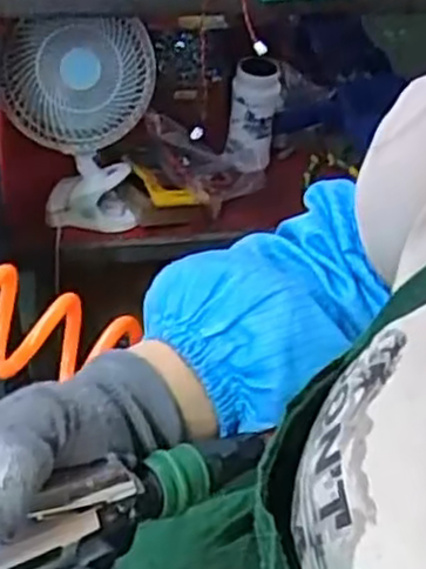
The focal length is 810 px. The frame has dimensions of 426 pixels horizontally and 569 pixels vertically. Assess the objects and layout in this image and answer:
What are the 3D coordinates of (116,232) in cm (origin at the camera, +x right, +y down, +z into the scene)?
(-14.1, -7.7, 118.8)

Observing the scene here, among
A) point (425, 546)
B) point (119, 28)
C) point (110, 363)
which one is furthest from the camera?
point (119, 28)

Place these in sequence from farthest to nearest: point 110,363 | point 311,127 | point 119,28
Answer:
1. point 311,127
2. point 119,28
3. point 110,363

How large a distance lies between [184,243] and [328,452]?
3.106 feet

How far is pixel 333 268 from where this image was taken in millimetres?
404

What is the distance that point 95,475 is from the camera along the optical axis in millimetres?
316

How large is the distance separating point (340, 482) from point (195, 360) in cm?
11.3

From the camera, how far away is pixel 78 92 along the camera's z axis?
1.054 meters

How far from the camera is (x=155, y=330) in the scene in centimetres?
39.5

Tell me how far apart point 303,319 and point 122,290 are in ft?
2.877

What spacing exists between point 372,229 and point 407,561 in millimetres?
184

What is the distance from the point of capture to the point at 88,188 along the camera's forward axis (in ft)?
3.838

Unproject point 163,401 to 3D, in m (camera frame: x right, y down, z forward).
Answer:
(-0.022, 0.051, 0.364)

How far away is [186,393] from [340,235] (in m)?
0.116

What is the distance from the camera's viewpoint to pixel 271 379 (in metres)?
0.368

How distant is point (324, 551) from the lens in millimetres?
283

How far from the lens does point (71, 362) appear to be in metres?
0.463

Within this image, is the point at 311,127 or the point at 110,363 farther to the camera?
the point at 311,127

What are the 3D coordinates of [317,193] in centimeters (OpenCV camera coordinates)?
(5.7, -5.0, 44.2)

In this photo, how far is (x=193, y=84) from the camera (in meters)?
1.389
